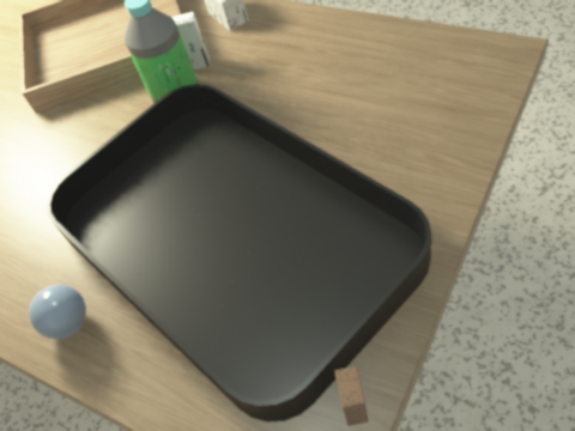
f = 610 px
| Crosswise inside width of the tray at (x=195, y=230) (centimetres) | 24.9 cm |
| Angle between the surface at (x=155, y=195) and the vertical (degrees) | 90° |
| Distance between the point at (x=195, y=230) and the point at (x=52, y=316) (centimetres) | 17.9 cm |
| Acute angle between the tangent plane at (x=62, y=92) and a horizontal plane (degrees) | 90° |
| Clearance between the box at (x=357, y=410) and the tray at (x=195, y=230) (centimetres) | 1.0 cm |
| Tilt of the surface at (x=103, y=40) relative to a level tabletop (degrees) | 0° |
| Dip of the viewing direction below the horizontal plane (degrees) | 53° |
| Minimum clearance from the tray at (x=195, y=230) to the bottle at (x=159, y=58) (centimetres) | 1.6 cm |
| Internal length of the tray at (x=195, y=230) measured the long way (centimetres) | 38.8 cm |
